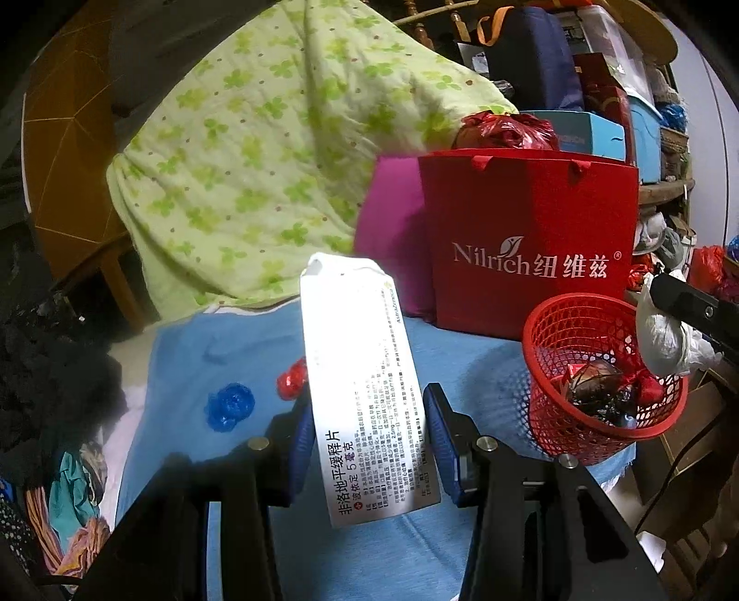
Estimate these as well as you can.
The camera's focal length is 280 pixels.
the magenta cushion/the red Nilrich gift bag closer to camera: The red Nilrich gift bag.
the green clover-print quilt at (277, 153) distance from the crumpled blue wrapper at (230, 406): 0.91 m.
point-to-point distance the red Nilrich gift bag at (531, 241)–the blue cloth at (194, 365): 0.78 m.
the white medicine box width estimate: 0.04 m.
